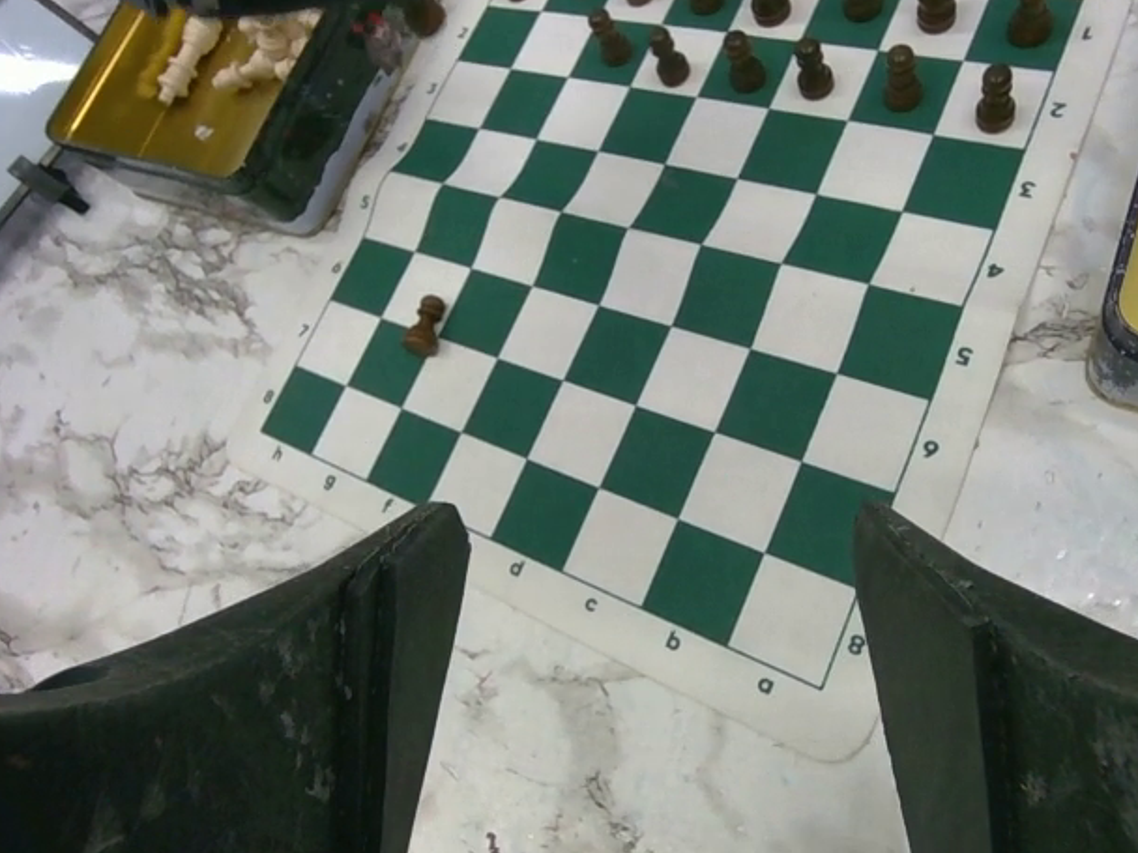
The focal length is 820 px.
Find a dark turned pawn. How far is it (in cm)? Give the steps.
Location: (903, 90)
Endpoints: (903, 45), (903, 111)
Span in pixels = 111 − 45 = 66 px
Actual span ≈ 2.6 cm
Depth = focal length × actual span ÷ span in pixels = 820 × 2.6 ÷ 66 = 32.3 cm
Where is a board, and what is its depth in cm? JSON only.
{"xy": [727, 264], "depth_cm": 34.4}
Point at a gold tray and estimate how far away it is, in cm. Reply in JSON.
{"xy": [191, 137], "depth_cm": 48.9}
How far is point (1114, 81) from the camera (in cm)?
31.6
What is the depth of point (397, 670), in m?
0.11
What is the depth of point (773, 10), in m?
0.37
